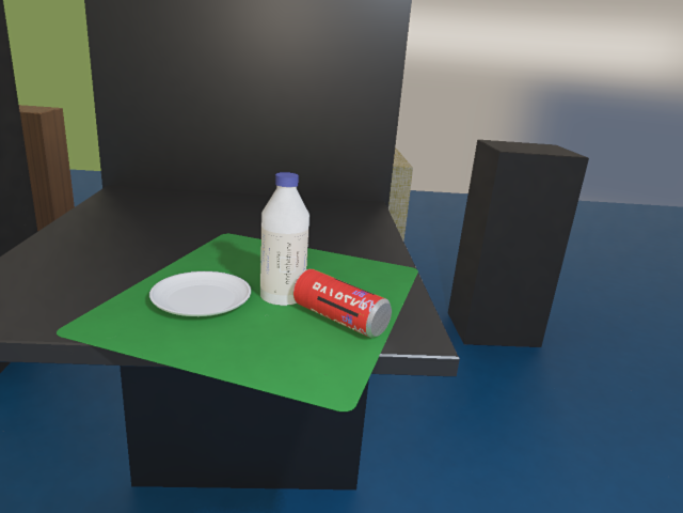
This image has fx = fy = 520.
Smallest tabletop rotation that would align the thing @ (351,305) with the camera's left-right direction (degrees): 39
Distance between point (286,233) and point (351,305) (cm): 13.2
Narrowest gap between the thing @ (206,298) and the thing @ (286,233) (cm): 1.5
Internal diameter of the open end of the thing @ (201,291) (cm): 12.9
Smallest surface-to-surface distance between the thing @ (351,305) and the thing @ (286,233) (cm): 0.5
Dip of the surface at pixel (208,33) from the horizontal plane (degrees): 90
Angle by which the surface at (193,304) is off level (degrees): 0
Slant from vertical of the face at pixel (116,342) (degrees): 90
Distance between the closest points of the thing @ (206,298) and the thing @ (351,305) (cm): 6.1
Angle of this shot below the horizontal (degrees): 22
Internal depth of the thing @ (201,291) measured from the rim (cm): 1.2
